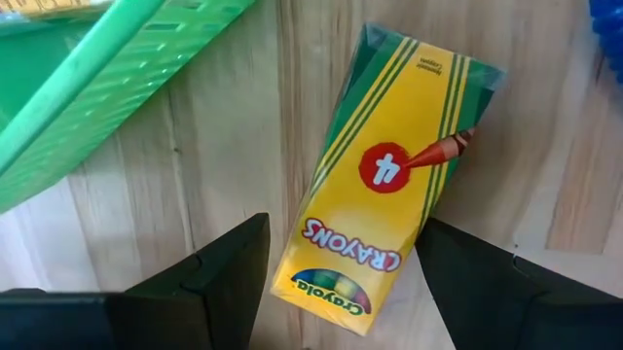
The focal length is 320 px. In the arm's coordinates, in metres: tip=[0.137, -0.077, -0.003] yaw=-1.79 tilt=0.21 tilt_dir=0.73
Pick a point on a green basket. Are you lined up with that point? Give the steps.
Green basket: pixel (74, 90)
Where the gripper would land: (342, 232)
Gap right in the picture ≈ -0.045 m
Gap up in the picture ≈ 0.046 m
Picture right, in the arm's axes = (cos(yaw), sin(yaw)) = (cos(-1.79), sin(-1.79)) = (-0.217, -0.976)
Picture up, in the arm's axes = (-sin(yaw), cos(yaw)) = (0.976, -0.217)
Move = gap right · picture right + gap up · picture up = -0.045 · (-0.217, -0.976) + 0.046 · (0.976, -0.217) = (0.055, 0.034) m
Goal = tip + move = (0.137, -0.077) + (0.055, 0.034) = (0.192, -0.043) m
Length of the move = √(0.055² + 0.034²) = 0.065 m
Lined up (within 0.02 m)? 0.065 ≥ 0.02, so no
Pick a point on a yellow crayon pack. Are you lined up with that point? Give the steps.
Yellow crayon pack: pixel (419, 92)
Where the gripper would land: (342, 232)
Gap right in the picture ≈ 0.020 m
Gap up in the picture ≈ 0.047 m
Picture right, in the arm's axes = (cos(yaw), sin(yaw)) = (cos(-1.79), sin(-1.79)) = (-0.217, -0.976)
Picture up, in the arm's axes = (-sin(yaw), cos(yaw)) = (0.976, -0.217)
Move = gap right · picture right + gap up · picture up = 0.020 · (-0.217, -0.976) + 0.047 · (0.976, -0.217) = (0.042, -0.030) m
Goal = tip + move = (0.137, -0.077) + (0.042, -0.030) = (0.179, -0.107) m
Length of the move = √(0.042² + (-0.030)²) = 0.052 m
Lined up (within 0.02 m)? 0.052 ≥ 0.02, so no
